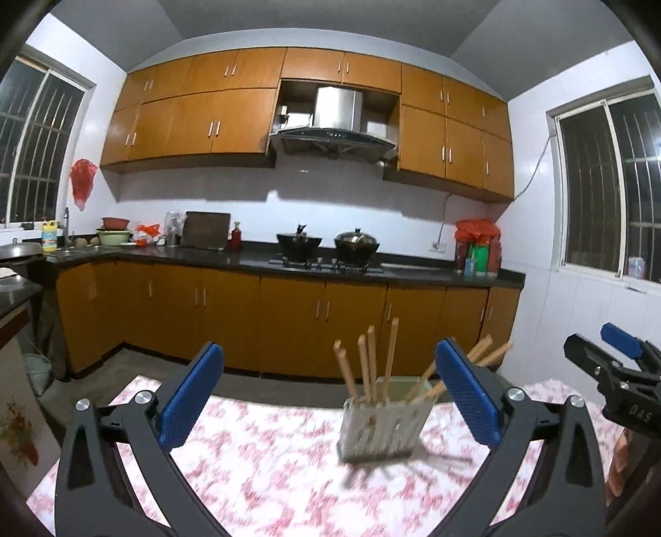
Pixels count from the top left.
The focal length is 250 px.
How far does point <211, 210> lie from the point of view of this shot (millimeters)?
1929 mm.
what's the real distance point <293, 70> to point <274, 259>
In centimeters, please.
144 cm.
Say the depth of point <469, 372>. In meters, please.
0.08 m.
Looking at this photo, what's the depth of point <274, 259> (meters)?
1.74 m.
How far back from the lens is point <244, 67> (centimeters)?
143 cm.
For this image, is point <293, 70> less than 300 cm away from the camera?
Yes.
